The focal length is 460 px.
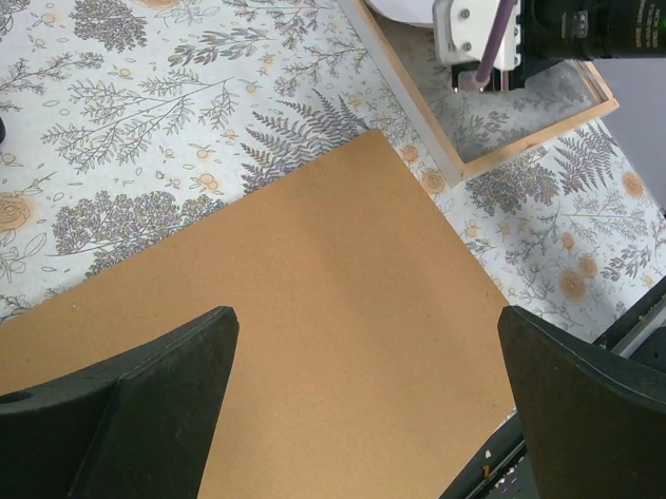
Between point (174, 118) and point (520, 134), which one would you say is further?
point (520, 134)

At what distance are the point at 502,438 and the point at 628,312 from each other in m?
0.244

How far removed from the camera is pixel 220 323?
136 mm

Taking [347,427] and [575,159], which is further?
[575,159]

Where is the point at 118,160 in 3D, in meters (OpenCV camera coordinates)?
(-0.172, -0.072, 0.385)

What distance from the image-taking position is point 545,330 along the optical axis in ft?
0.361

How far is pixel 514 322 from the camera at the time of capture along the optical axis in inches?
5.11

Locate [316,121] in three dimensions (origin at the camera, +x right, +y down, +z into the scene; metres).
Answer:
(-0.016, -0.128, 0.459)

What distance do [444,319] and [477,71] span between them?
23.0cm

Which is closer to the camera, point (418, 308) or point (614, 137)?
point (418, 308)

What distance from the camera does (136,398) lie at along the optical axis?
8.9 centimetres

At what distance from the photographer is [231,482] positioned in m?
0.331

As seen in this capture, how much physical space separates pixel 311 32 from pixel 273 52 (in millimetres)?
56

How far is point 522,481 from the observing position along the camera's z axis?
39.9 cm

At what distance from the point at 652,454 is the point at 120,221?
0.377 m

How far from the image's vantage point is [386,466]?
36.7cm

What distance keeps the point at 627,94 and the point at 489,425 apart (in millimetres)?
551

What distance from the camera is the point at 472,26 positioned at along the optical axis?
0.281m

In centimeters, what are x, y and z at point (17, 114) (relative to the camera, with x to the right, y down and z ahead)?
(-24.2, -10.4, 37.3)

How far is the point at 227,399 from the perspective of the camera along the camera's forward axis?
1.144ft

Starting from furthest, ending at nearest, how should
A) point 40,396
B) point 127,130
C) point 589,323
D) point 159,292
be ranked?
point 589,323, point 127,130, point 159,292, point 40,396

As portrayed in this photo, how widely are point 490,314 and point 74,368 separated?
357mm

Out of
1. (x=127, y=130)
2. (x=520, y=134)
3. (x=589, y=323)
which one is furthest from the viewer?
(x=520, y=134)
